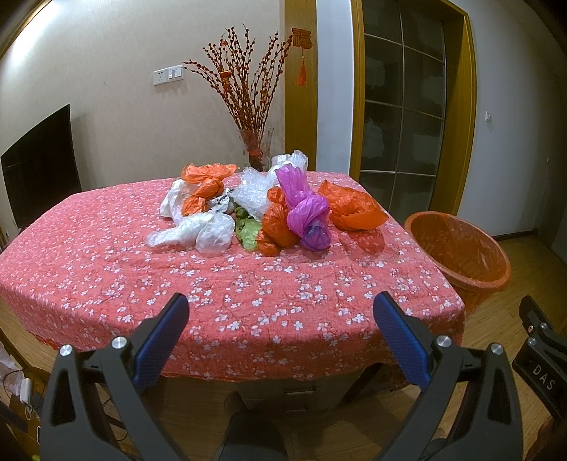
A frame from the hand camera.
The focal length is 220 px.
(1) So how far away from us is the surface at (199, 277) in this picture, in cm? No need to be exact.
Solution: 27 cm
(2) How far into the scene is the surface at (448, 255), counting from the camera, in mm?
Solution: 485 mm
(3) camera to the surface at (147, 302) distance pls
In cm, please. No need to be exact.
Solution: 22 cm
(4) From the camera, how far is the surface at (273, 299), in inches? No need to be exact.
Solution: 9 in
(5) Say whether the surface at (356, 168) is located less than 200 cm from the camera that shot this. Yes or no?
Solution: Yes
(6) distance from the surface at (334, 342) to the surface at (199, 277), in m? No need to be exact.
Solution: 0.18 m
